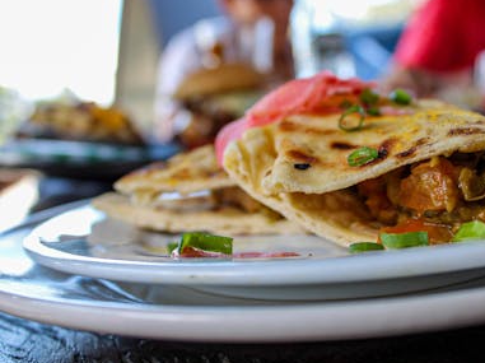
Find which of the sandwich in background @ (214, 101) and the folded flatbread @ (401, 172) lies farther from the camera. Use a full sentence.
As for the sandwich in background @ (214, 101) and the folded flatbread @ (401, 172), the farther away is the sandwich in background.
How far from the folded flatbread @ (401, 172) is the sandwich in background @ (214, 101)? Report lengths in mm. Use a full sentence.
The real-world distance between the sandwich in background @ (214, 101) and the folded flatbread @ (401, 172) is approximately 587 millimetres.
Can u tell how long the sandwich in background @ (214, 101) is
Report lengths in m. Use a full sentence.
Tip to tip, the sandwich in background @ (214, 101) measures about 0.108 metres.
